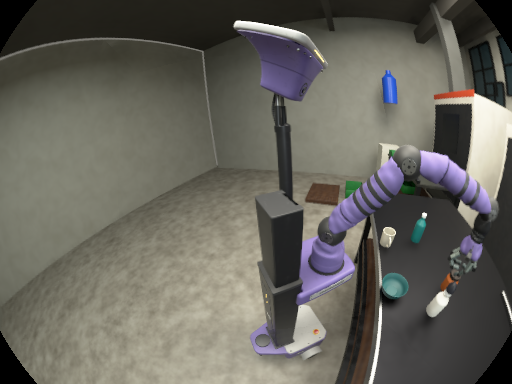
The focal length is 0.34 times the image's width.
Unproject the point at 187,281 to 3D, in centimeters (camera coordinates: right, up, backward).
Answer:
(-75.7, -99.0, -166.6)

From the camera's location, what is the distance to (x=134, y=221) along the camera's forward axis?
298.1 centimetres

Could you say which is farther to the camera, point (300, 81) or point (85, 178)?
point (85, 178)

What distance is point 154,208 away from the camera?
136.39 inches

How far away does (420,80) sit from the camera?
2.161 m

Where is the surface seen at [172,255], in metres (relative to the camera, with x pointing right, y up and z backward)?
(-1.122, -0.853, -2.070)

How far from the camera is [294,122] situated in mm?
4183

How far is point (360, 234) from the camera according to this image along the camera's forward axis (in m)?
2.047

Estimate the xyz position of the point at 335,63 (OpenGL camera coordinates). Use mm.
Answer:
(1870, 3022, -3053)

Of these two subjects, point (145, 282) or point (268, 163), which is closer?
point (145, 282)

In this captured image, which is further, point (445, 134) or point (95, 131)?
point (95, 131)

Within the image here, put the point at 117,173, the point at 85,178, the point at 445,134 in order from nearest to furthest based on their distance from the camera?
the point at 445,134 < the point at 85,178 < the point at 117,173

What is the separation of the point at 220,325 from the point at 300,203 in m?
2.366

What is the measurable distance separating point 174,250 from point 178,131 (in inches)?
140.09

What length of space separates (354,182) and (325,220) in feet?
10.606

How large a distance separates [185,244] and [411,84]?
5.609 metres

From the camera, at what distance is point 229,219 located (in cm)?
281.5

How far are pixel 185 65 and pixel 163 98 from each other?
1.431 m

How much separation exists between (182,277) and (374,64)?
535.9cm

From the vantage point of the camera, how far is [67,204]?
1985 mm

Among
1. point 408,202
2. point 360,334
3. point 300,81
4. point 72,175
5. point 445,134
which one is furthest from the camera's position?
point 72,175

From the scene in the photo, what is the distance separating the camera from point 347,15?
7.195 ft

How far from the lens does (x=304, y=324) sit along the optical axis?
3.074 feet
